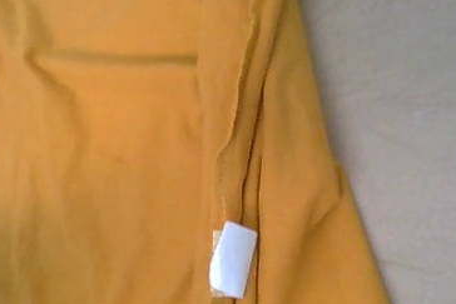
- Does a rightward nudge carry the cloth at [94, 54] toward the centre or away from the centre of the image?
(A) away from the centre (B) toward the centre
- (B) toward the centre
- Which way should I slide the picture under the crop box to centre the cloth at [94, 54], left or right?
(A) left (B) right
- (B) right
